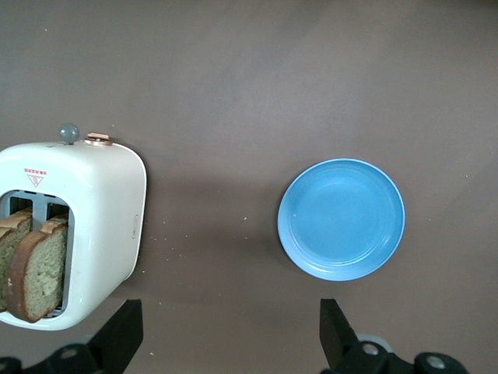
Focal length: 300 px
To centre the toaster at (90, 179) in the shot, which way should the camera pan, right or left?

left

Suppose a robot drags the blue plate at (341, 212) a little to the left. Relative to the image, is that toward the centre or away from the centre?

toward the centre

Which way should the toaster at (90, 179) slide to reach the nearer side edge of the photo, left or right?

left

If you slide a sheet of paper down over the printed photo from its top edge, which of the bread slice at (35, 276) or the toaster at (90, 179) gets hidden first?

the toaster

